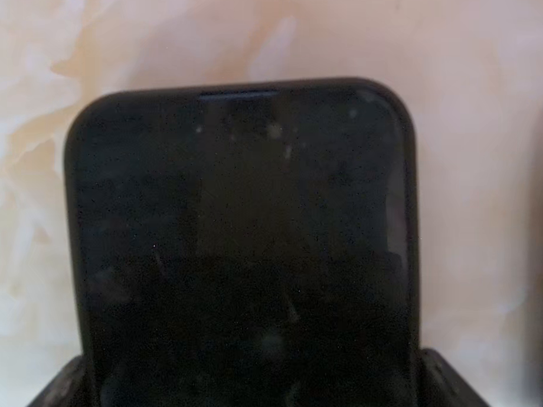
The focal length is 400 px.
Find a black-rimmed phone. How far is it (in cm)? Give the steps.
Location: (244, 241)
Edge pixels: (77, 307), (417, 298)
Size in pixels = √((417 − 77)² + (307 − 298)²) = 340 px
True size ≈ 7.3 cm
Depth = focal length × true size ÷ size in pixels = 400 × 7.3 ÷ 340 = 8.6 cm
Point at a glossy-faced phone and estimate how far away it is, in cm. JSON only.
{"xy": [248, 284], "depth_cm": 8.6}
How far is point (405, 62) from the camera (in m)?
0.096
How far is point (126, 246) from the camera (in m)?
0.085
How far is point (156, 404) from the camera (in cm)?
8.6
